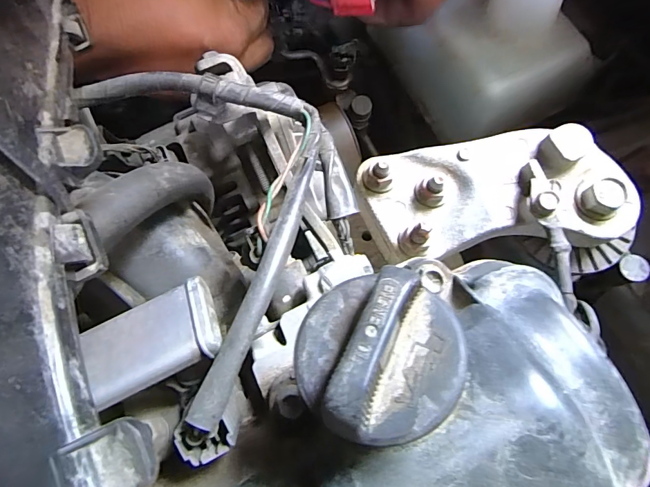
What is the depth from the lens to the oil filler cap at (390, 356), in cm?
11.0
